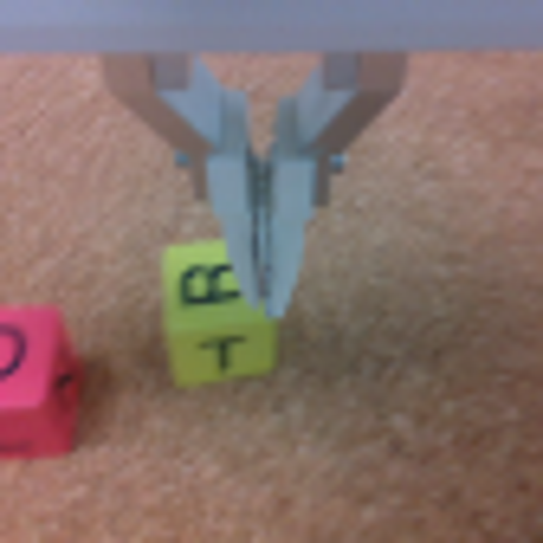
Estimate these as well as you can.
camera proximity point <500, 61> vs point <397, 307>:
point <397, 307>
point <397, 210> distance from point <171, 177>:
9.8 centimetres
camera range to point <80, 177>:
29.5 centimetres
